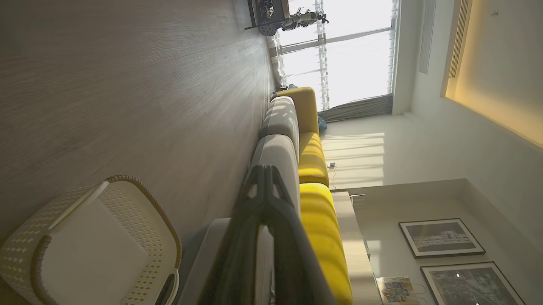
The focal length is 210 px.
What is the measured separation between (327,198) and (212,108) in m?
1.381

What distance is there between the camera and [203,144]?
1.011 m

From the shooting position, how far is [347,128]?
12.892 feet

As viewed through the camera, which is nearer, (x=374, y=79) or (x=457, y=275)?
(x=457, y=275)

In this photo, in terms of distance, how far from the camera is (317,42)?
3708mm

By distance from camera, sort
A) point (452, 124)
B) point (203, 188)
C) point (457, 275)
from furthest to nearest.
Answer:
1. point (452, 124)
2. point (457, 275)
3. point (203, 188)

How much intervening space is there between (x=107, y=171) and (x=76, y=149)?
8.9cm

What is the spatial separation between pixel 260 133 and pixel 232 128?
2.244 feet

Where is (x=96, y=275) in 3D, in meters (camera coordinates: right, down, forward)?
(-0.352, 0.261, 0.402)

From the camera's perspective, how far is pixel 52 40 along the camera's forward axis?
0.419 m

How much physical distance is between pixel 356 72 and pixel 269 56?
167.5cm

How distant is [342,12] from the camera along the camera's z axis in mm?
3481

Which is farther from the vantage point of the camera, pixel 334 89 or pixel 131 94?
pixel 334 89

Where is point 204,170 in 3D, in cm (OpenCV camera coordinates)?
(-31.1, 11.7, 98.7)

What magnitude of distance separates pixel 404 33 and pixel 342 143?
7.133 ft

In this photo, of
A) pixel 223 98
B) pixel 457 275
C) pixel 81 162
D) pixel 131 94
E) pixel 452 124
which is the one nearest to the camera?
pixel 81 162

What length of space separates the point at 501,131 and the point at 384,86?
209.0cm

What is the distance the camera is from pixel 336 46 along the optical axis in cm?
373.5

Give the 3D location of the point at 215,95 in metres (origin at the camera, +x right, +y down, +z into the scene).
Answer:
(-0.320, -0.297, 1.212)

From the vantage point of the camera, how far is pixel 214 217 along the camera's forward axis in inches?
40.21

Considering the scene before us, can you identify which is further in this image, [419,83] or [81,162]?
[419,83]

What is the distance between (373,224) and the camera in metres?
2.373

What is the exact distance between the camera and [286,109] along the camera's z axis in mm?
2448
